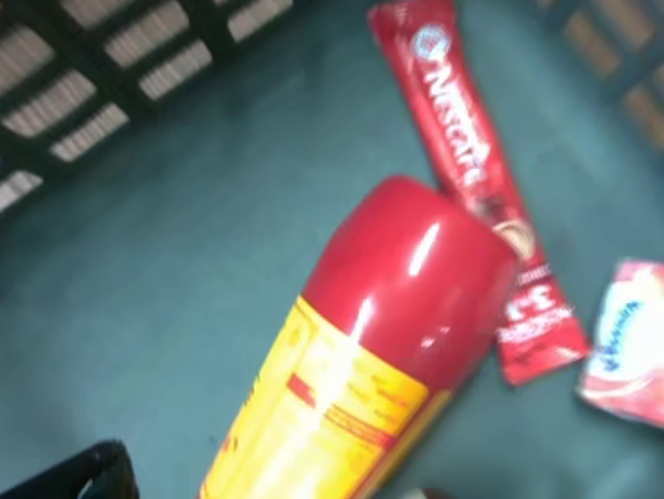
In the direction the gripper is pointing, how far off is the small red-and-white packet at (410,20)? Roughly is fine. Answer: Estimated 0.17 metres.
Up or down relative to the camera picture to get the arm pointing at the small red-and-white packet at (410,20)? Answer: Up in the wrist-cam view.
